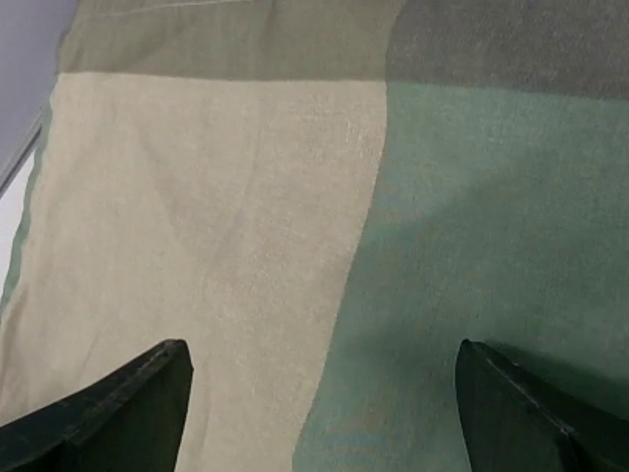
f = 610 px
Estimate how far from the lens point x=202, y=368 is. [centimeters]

24

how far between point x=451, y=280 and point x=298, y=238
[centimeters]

6

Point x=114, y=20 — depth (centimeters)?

35

